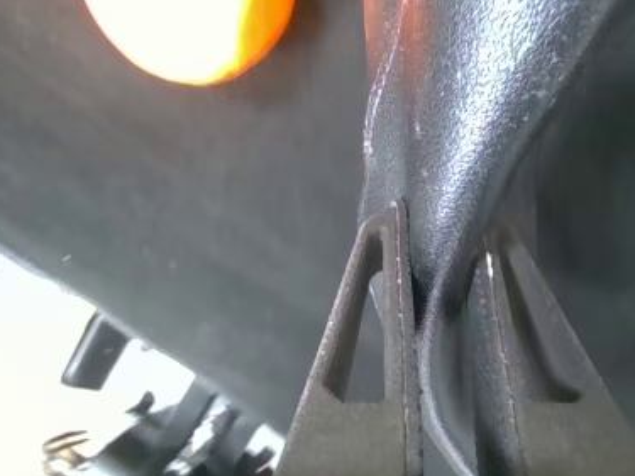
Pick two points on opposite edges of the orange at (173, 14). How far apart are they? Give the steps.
True size ≈ 7.0 cm
Edge pixels: (92, 14), (290, 14)
Size in the image = 290 - 92 = 198 px
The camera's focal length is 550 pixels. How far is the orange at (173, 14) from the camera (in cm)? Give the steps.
Depth = focal length · true size / size in the image = 550 · 7.0 / 198 = 19.4 cm
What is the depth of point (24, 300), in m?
0.451
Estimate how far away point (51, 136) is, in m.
0.306
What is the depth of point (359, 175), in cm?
24.7
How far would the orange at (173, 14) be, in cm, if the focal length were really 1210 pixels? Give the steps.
Depth = focal length · true size / size in the image = 1210 · 7.0 / 198 = 42.8 cm
